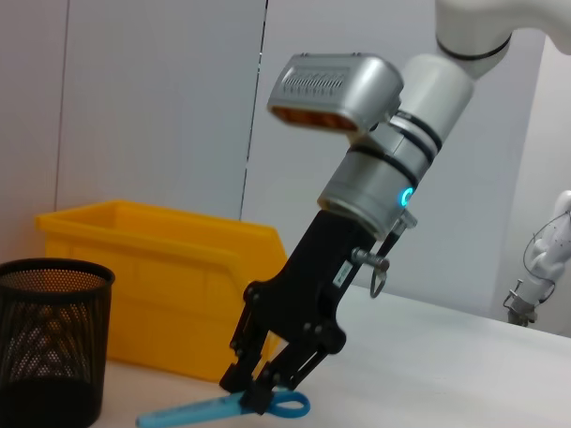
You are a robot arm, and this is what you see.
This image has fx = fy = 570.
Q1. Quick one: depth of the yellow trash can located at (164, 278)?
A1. 47.9 centimeters

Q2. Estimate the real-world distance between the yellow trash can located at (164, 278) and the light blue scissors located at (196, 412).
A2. 14.5 centimeters

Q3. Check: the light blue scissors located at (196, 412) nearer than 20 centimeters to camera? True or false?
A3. false

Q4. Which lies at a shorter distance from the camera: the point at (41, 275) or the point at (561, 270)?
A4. the point at (41, 275)

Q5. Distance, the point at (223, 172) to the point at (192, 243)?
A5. 28.1 centimeters

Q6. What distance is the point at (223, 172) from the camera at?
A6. 86.7 centimeters

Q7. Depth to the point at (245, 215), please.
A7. 93.8 centimeters

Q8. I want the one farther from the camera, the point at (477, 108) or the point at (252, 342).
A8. the point at (477, 108)

